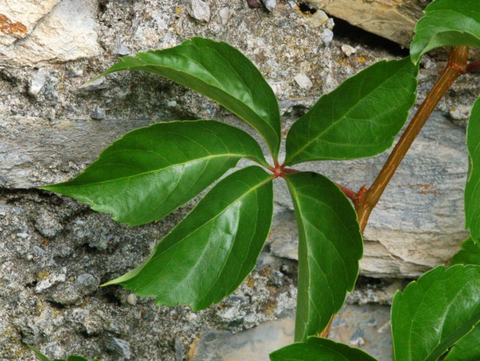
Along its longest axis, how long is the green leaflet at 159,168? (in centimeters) I'd guess 8.1 centimeters.
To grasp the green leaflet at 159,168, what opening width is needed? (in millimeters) Around 32 millimeters across.
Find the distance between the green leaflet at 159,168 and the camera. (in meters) Its depth is about 0.343 meters.
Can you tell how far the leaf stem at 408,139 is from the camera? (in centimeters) I'd estimate 38.4 centimeters.
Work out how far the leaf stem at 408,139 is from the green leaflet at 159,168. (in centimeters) About 11.0 centimeters, straight-line.
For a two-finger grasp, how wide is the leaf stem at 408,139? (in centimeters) About 0.5 centimeters across.
